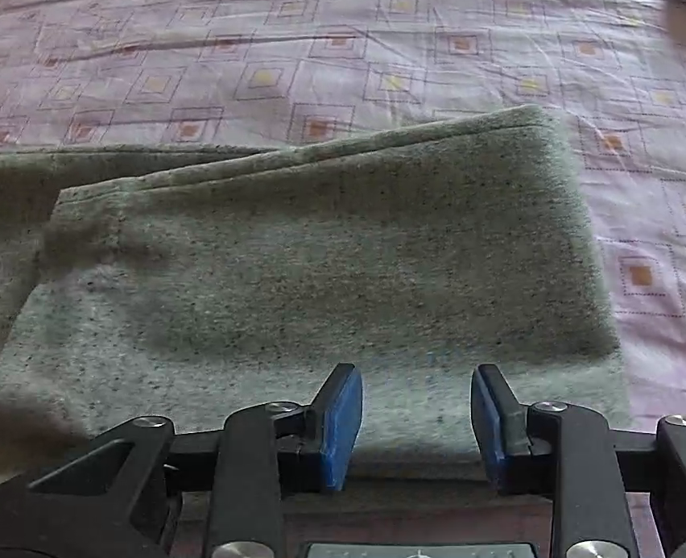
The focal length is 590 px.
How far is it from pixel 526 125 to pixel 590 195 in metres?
0.053

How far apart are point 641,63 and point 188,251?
0.964 ft

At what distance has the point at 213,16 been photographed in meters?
0.422

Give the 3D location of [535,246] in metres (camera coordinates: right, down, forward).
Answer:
(0.078, -0.013, 0.234)

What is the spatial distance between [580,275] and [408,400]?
0.086 m

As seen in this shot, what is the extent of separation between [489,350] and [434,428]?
0.042m

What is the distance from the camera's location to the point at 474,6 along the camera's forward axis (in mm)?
382

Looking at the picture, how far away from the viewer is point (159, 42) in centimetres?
41.0

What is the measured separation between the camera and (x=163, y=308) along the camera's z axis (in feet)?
0.849

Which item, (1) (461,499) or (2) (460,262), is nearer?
(1) (461,499)

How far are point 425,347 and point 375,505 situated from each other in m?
0.063

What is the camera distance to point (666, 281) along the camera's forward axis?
0.795 feet

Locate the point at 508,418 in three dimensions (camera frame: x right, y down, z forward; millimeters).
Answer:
(28, 25, 100)

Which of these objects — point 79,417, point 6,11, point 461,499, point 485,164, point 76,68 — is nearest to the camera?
point 461,499

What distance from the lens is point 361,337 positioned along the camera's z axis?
0.235 meters

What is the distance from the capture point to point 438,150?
10.35 inches

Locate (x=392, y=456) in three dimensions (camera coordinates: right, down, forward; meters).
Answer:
(0.016, 0.061, 0.198)

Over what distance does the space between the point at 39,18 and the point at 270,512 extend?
1.883 ft

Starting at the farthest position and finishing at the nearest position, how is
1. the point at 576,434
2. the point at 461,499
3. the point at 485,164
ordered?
the point at 485,164, the point at 461,499, the point at 576,434

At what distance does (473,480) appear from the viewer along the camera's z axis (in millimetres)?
200

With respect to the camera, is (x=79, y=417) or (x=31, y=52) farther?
(x=31, y=52)

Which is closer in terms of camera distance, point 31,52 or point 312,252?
point 312,252

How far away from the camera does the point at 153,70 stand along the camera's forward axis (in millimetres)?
392
